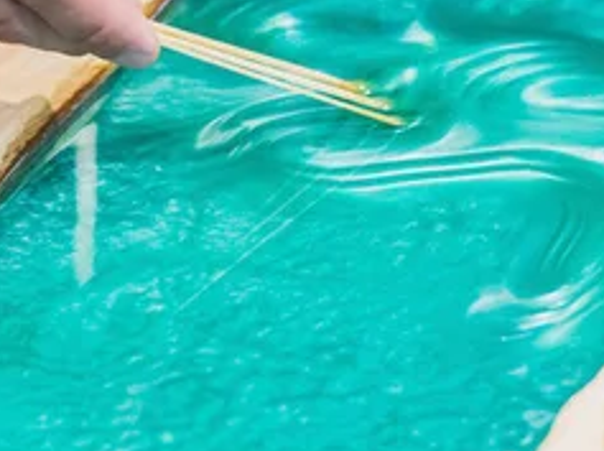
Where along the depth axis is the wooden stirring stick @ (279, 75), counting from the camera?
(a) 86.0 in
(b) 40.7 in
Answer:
b
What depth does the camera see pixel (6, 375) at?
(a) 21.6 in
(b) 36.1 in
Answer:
b
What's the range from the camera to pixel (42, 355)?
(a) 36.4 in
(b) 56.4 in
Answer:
a
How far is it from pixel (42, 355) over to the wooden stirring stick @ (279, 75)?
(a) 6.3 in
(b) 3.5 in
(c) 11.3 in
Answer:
a
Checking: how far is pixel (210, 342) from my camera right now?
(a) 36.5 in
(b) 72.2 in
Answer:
a
